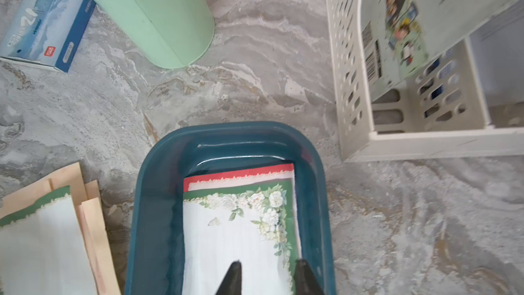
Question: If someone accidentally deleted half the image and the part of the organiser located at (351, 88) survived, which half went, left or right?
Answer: left

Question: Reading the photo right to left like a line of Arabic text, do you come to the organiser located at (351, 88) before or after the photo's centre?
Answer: before

